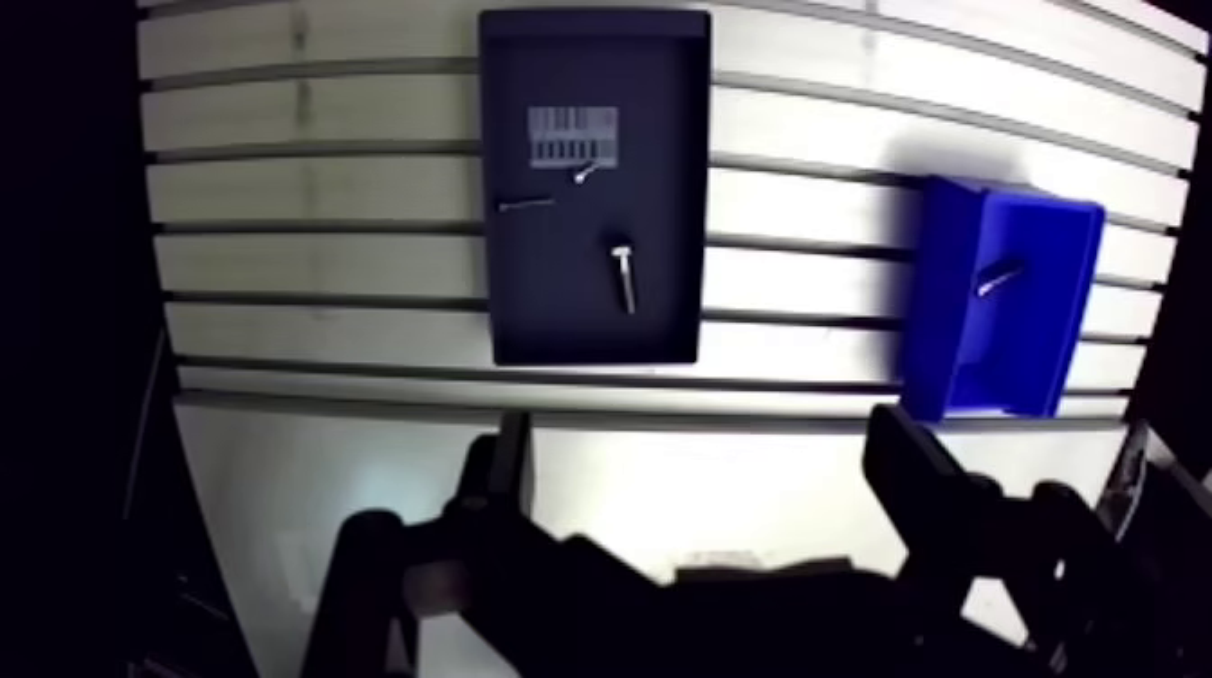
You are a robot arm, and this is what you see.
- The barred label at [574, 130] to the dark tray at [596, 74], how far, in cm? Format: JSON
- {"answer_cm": 3.5}
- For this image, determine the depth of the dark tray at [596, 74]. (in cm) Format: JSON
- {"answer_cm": 37.4}
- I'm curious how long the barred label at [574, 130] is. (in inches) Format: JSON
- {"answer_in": 2.0}
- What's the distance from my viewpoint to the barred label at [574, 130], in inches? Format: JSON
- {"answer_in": 15.2}
